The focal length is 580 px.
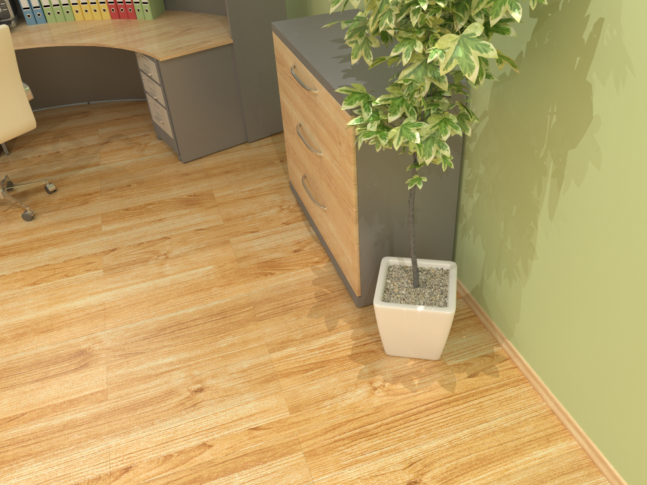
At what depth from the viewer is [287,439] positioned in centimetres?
207

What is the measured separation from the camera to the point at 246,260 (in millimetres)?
2927

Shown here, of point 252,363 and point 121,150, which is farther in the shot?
point 121,150

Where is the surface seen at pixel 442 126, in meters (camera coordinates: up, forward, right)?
(0.33, 1.65, 0.34)

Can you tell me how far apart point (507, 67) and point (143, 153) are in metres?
2.77

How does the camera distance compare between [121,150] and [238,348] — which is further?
[121,150]

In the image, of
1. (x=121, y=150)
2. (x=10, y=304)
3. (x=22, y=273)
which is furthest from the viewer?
(x=121, y=150)

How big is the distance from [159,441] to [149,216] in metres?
1.55

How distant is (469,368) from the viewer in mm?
2278

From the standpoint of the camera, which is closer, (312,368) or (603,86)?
(603,86)

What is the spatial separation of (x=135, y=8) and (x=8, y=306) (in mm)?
2309

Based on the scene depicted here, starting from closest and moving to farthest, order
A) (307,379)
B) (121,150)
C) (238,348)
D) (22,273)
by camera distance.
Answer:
(307,379), (238,348), (22,273), (121,150)

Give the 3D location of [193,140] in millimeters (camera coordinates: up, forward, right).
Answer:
(661, 3748, -844)

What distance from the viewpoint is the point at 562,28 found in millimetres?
1600

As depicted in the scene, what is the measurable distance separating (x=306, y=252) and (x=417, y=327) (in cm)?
92

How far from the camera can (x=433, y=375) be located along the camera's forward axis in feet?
7.41

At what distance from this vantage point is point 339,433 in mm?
2077

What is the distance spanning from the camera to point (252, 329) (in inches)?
99.6

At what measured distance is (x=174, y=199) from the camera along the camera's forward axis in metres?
3.44

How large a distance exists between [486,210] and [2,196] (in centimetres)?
280

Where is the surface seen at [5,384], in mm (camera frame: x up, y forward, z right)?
(-583, 2367, -1304)

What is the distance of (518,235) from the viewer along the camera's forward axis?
206cm

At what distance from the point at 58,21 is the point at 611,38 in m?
3.89
